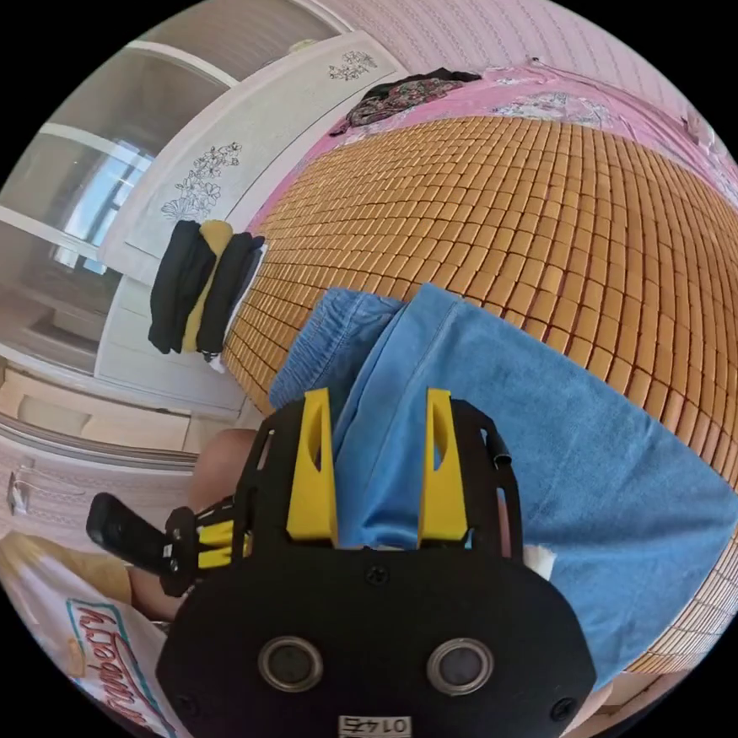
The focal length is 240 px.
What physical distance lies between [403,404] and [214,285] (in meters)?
0.559

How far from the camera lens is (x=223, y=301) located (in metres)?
0.529

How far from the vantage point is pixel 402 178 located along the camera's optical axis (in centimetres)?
39.7

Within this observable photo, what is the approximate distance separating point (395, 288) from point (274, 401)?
219mm

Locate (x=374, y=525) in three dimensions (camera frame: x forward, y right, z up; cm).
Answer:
(20.2, 0.4, -15.3)

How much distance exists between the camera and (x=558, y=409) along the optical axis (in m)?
0.159

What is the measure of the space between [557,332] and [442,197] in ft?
0.942

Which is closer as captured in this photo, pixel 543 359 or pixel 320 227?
pixel 543 359

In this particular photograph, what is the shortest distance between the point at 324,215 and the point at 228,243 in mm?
248

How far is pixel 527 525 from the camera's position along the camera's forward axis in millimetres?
143

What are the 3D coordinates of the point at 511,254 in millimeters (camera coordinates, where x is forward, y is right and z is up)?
(242, 173, 144)

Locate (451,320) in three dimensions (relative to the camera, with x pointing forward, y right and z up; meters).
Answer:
(0.221, 0.080, 0.048)

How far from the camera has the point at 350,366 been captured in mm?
269

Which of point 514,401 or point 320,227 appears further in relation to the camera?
point 320,227

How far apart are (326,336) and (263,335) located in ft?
0.846

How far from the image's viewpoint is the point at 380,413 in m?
0.231

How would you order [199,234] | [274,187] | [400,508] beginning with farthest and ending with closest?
1. [274,187]
2. [199,234]
3. [400,508]

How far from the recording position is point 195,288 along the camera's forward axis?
45.2 cm

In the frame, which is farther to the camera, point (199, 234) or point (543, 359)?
point (199, 234)

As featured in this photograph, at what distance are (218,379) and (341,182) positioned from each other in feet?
3.979

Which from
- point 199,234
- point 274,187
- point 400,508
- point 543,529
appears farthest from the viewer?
point 274,187

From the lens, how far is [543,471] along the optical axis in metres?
0.151

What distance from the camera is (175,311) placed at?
44.5 cm
